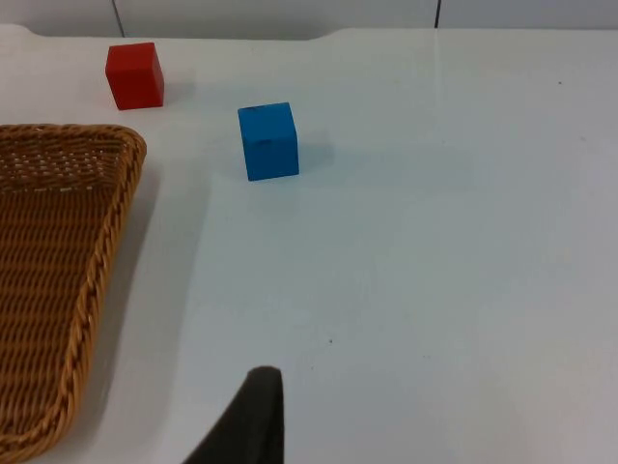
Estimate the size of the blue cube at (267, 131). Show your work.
Real size ≈ 6.6 cm
Edges: (264, 106), (274, 177)
Size in the image = √((274 − 264)² + (177 − 106)²) = 72 px
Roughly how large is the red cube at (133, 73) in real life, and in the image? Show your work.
Real size ≈ 6.5 cm
Edges: (131, 45), (137, 107)
Size in the image = √((137 − 131)² + (107 − 45)²) = 62 px
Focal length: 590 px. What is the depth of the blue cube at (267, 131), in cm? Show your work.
Depth = focal length × real size / size in the image = 590 × 6.6 / 72 = 54.1 cm
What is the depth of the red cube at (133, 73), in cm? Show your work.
Depth = focal length × real size / size in the image = 590 × 6.5 / 62 = 61.9 cm
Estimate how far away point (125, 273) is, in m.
0.498
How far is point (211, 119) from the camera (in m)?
0.630
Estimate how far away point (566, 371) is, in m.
0.426
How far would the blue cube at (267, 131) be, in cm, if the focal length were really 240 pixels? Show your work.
Depth = focal length × real size / size in the image = 240 × 6.6 / 72 = 22.0 cm
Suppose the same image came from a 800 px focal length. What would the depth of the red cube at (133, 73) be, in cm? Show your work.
Depth = focal length × real size / size in the image = 800 × 6.5 / 62 = 83.9 cm
